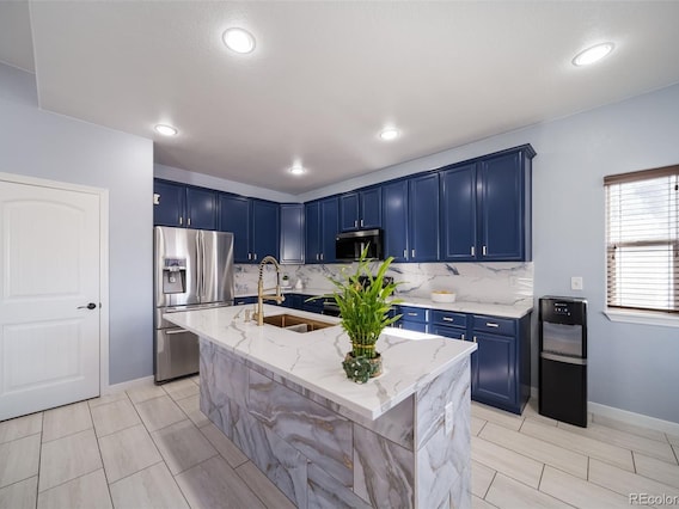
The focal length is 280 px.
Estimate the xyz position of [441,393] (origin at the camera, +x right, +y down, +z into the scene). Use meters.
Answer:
(0.46, 0.64, 1.33)

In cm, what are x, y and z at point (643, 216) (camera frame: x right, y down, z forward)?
(250, -31, 250)

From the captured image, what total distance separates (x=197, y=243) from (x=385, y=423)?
3045 mm

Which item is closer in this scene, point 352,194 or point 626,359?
point 626,359

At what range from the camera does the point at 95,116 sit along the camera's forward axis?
8.19 feet

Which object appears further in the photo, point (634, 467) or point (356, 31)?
point (634, 467)

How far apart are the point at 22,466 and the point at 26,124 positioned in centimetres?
267

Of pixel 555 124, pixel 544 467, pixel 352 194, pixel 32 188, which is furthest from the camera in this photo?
pixel 352 194

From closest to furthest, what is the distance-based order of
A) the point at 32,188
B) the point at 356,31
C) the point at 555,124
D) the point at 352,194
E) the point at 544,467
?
1. the point at 356,31
2. the point at 544,467
3. the point at 32,188
4. the point at 555,124
5. the point at 352,194

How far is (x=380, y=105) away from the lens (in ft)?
8.01

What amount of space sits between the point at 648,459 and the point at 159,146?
506 cm

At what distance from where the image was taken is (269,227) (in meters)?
4.80

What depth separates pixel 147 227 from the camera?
118 inches

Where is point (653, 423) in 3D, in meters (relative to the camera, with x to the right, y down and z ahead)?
(2.47, 1.34, 2.40)

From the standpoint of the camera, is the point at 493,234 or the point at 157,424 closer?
the point at 157,424

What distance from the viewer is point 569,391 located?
2.47 meters

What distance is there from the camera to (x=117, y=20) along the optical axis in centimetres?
151

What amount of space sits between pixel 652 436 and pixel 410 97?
10.5 ft

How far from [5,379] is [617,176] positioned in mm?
5483

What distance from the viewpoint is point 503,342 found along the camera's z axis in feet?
8.65

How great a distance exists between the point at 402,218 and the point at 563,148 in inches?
65.9

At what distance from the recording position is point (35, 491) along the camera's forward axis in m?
1.57

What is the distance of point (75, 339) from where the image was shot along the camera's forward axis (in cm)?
257
